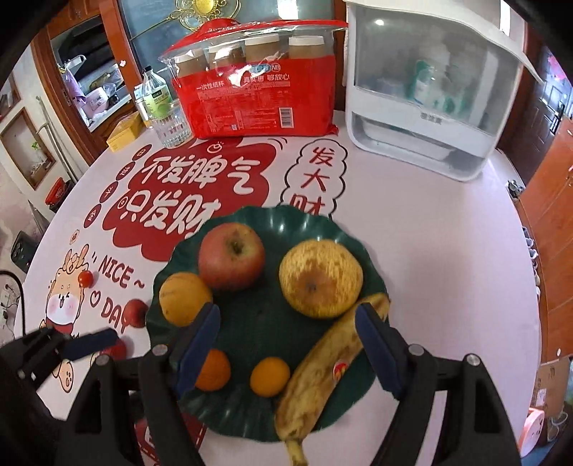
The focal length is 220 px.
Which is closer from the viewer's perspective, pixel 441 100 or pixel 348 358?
pixel 348 358

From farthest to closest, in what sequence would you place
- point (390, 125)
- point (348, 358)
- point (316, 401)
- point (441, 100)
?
1. point (390, 125)
2. point (441, 100)
3. point (348, 358)
4. point (316, 401)

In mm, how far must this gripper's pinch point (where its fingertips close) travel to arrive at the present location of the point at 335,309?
52

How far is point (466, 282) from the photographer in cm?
19.9

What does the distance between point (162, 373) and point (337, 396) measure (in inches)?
5.50

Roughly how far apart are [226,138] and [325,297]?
0.37m

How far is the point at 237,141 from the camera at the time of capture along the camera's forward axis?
0.37 meters

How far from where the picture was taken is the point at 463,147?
212 mm

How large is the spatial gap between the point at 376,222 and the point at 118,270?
0.36m

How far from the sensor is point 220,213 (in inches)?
11.12

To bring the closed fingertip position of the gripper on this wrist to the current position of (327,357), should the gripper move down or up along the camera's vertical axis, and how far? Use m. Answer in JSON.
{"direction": "down", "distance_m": 0.048}

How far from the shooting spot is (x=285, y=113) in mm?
316

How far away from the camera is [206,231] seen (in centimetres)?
23.8

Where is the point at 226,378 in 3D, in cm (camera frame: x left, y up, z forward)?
(5.2, -11.3, 15.8)

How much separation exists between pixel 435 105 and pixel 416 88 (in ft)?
0.11

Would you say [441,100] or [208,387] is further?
[441,100]

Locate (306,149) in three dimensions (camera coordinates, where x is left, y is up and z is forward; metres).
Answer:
(-0.032, 0.161, 0.337)

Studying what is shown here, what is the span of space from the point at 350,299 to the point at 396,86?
278mm

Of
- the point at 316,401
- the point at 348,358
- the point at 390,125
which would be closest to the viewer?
the point at 316,401

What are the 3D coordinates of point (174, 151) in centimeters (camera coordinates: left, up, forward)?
(24.0, 20.3, 38.9)

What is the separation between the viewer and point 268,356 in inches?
7.15

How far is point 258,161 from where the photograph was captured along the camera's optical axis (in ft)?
1.09

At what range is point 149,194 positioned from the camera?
32.5 cm

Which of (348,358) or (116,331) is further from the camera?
(116,331)

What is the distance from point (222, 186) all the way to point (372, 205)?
21.7 cm

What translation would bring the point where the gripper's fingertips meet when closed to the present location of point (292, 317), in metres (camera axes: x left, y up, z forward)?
(-0.003, -0.029, 0.068)

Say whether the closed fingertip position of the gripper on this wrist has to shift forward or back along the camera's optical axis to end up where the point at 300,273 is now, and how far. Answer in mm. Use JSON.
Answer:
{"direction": "forward", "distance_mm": 36}
